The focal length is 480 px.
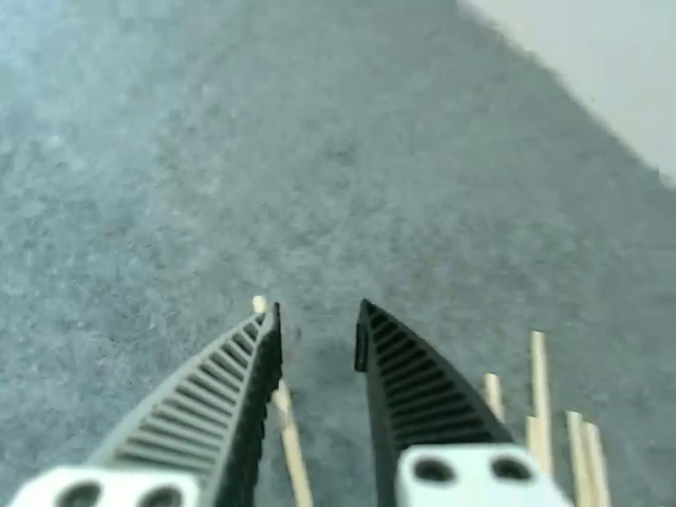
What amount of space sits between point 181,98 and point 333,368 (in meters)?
0.14

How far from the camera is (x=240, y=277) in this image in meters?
0.21

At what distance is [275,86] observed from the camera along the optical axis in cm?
24.3

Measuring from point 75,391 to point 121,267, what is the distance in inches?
1.90

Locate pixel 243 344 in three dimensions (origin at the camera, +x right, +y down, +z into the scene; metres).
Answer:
(-0.020, 0.022, 0.114)

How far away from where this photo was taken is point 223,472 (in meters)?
0.08

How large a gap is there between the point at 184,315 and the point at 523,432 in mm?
173

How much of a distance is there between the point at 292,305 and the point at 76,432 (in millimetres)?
93

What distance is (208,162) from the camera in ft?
0.72

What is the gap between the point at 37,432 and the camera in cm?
16.7

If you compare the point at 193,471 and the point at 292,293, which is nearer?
the point at 193,471

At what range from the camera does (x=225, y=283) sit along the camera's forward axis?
20.6cm

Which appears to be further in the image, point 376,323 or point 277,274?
point 277,274

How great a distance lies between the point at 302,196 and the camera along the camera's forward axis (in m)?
0.23

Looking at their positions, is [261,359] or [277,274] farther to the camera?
[277,274]

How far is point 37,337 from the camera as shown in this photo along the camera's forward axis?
0.572ft

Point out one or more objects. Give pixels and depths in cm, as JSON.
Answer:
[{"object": "lone chopstick", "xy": [285, 421], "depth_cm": 19.2}]

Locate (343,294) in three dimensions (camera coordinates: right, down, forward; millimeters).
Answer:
(7, 20, 223)
